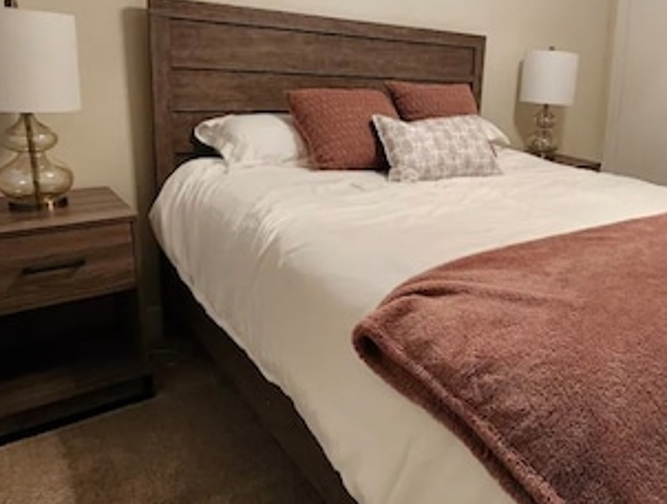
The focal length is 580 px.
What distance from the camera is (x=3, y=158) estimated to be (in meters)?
2.18

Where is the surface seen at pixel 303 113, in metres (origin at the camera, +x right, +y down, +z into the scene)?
(-0.09, -0.53, 2.24)

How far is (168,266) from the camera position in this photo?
7.91 ft

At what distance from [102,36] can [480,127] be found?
4.54 ft

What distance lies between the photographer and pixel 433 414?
2.83 feet

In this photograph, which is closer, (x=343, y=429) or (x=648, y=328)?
(x=648, y=328)

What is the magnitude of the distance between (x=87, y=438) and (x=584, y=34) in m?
3.15

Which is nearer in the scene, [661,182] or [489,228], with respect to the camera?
[489,228]

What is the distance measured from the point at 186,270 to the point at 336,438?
41.2 inches

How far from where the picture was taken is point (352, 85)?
2.57 meters

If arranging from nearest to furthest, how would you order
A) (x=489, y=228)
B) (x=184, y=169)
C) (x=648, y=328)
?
(x=648, y=328)
(x=489, y=228)
(x=184, y=169)

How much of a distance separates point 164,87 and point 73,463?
123cm

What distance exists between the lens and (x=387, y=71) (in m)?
2.63

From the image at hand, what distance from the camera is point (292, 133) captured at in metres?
2.29

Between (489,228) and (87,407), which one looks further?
(87,407)

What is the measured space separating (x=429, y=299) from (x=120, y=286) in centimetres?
121

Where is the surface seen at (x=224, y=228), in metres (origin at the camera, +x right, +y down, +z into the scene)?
(-0.28, -0.07, 1.73)

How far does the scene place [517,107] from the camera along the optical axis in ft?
10.4

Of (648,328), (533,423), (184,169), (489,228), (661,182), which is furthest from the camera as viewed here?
(661,182)

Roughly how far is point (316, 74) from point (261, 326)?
55.1 inches

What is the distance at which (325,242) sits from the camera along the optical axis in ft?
4.53

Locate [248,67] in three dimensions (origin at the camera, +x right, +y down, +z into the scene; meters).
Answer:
(-0.30, -0.73, 2.36)

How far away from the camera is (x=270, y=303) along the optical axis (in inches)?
55.1
